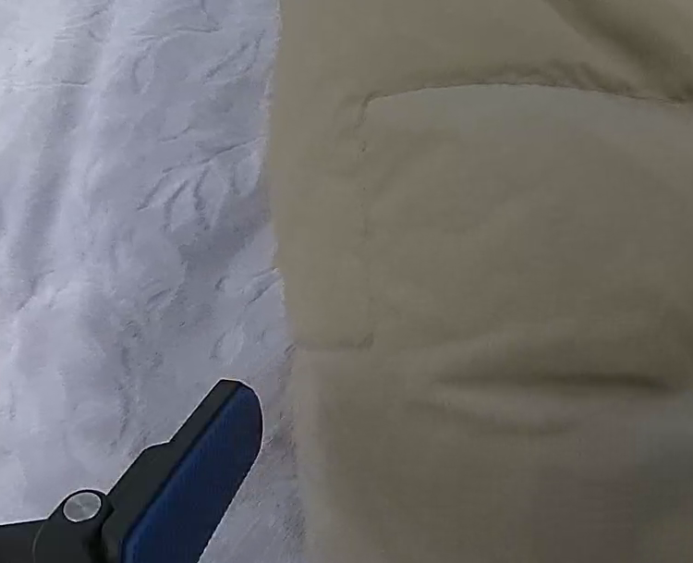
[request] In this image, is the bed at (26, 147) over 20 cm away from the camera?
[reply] yes
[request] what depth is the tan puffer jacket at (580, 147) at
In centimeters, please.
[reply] around 12 cm
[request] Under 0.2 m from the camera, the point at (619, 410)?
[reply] yes
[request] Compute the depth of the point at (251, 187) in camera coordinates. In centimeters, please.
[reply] around 24 cm
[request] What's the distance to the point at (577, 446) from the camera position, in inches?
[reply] around 4 in
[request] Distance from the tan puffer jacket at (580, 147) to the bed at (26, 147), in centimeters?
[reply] around 26 cm
